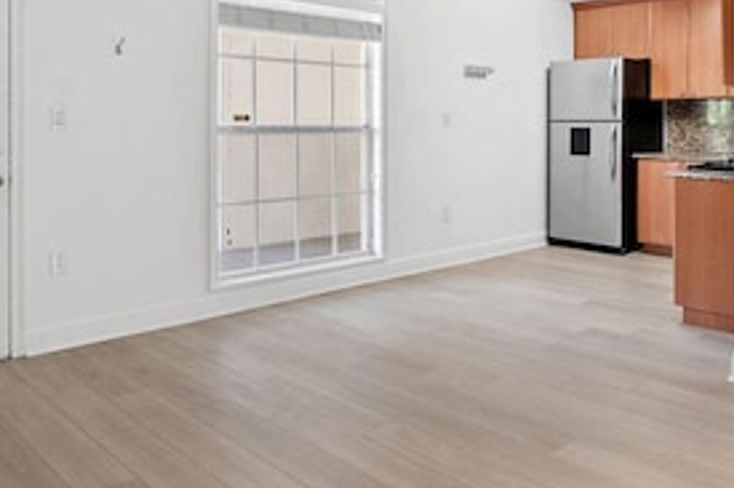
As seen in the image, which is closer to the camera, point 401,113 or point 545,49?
point 401,113

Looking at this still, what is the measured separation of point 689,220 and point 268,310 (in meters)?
2.73

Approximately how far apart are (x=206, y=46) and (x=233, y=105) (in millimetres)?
560

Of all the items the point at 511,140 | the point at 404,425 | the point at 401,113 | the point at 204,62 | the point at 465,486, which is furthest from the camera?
the point at 511,140

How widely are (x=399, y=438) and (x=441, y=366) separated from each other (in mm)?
828

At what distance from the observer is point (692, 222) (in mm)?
4103

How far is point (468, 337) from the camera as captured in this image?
13.5 ft

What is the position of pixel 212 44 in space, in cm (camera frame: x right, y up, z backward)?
(-95, 128, -446)

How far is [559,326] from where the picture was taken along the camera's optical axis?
4.25m

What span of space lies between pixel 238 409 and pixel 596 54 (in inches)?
208

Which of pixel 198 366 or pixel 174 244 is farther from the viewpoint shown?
pixel 174 244

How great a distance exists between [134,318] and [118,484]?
187 centimetres

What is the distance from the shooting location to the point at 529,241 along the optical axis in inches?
269

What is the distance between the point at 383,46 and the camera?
17.5 ft

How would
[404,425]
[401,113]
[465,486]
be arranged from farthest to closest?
[401,113] → [404,425] → [465,486]

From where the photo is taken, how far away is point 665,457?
2.60m

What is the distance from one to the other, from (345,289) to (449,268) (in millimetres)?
1096

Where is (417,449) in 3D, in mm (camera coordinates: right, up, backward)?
(211, -745, -2781)

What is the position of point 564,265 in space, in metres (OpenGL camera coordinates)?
(1.73, -0.16, -6.02)

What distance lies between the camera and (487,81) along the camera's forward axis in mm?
6188

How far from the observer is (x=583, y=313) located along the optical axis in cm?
451

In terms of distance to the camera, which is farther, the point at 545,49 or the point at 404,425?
the point at 545,49

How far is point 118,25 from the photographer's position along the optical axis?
13.5 ft
